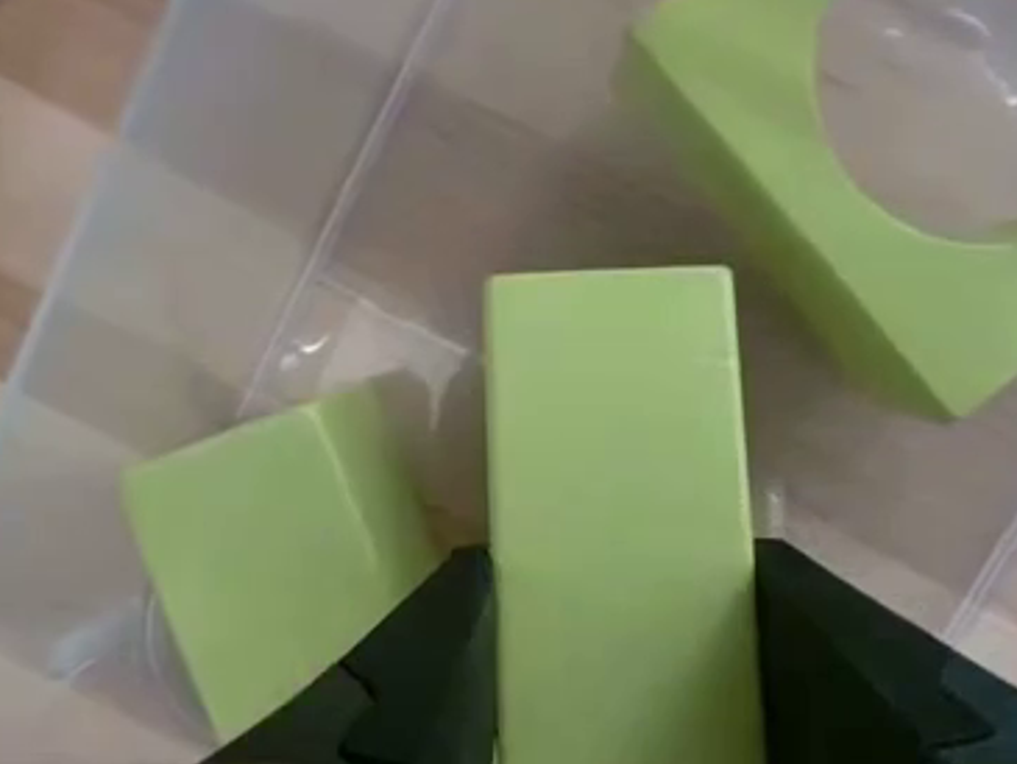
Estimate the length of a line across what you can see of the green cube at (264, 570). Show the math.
Physical span ~ 3.7 cm
Edges: (160, 612), (424, 508)
Span in pixels = sqrt((424 - 160)**2 + (612 - 508)**2) = 284 px
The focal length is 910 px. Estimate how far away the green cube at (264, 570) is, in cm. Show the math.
Distance from the camera = focal length * physical span / span in pixels = 910 * 3.7 / 284 = 11.9 cm
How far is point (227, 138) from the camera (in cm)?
14.3
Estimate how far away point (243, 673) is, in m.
0.117
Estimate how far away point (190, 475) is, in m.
0.114
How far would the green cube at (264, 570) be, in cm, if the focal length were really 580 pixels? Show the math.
Distance from the camera = focal length * physical span / span in pixels = 580 * 3.7 / 284 = 7.6 cm
